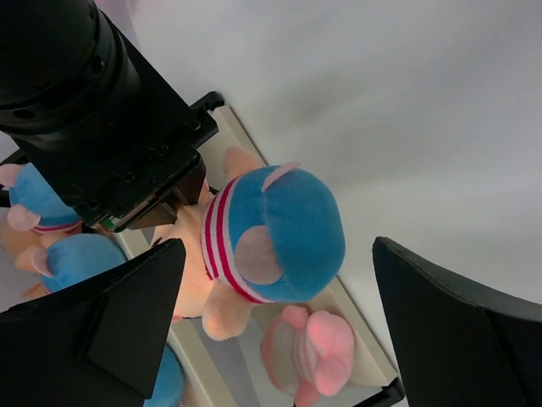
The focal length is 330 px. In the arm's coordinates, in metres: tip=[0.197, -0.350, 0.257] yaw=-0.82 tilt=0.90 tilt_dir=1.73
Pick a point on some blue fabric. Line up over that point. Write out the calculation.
Blue fabric: pixel (32, 192)
Spot straight below the gripper: (468, 150)
Gap right in the picture ≈ -0.306 m
Gap up in the picture ≈ -0.047 m
Picture right, in the arm's axes = (cos(yaw), sin(yaw)) = (cos(-0.82), sin(-0.82)) = (0.682, -0.731)
Picture up, in the arm's axes = (-sin(yaw), cos(yaw)) = (0.731, 0.682)
Move = gap right × picture right + gap up × picture up = -0.306 × (0.682, -0.731) + (-0.047) × (0.731, 0.682) = (-0.243, 0.192) m
New position = tip + move = (0.197, -0.350) + (-0.243, 0.192) = (-0.046, -0.158) m
Length of the move = √((-0.243)² + 0.192²) = 0.310 m
Lined up before the move (within 0.02 m)? 0.310 ≥ 0.02, so no
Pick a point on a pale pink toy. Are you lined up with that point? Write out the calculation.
Pale pink toy: pixel (307, 351)
Spot straight below the gripper: (468, 150)
Gap right in the picture ≈ -0.109 m
Gap up in the picture ≈ -0.272 m
Picture right, in the arm's axes = (cos(yaw), sin(yaw)) = (cos(-0.82), sin(-0.82)) = (0.682, -0.731)
Picture up, in the arm's axes = (-sin(yaw), cos(yaw)) = (0.731, 0.682)
Move = gap right × picture right + gap up × picture up = -0.109 × (0.682, -0.731) + (-0.272) × (0.731, 0.682) = (-0.273, -0.106) m
New position = tip + move = (0.197, -0.350) + (-0.273, -0.106) = (-0.076, -0.456) m
Length of the move = √((-0.273)² + (-0.106)²) = 0.293 m
Lined up (within 0.02 m)? 0.293 ≥ 0.02, so no
